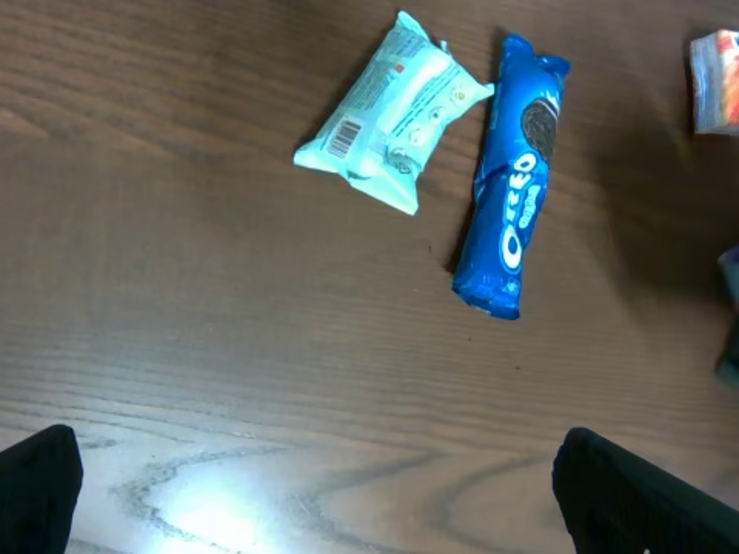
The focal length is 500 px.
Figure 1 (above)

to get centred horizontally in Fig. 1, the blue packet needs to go left.
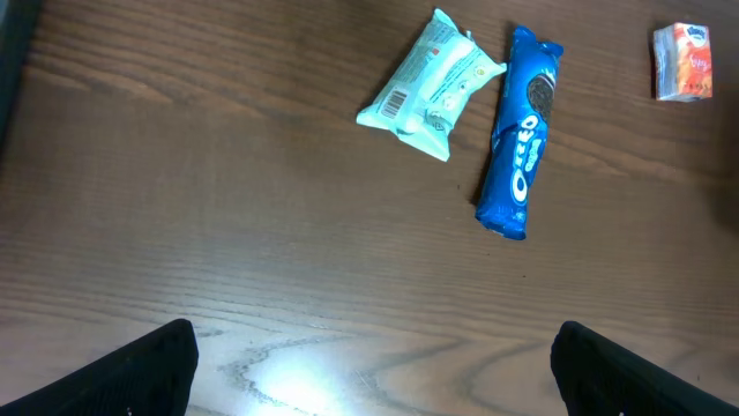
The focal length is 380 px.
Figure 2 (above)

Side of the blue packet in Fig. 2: right.
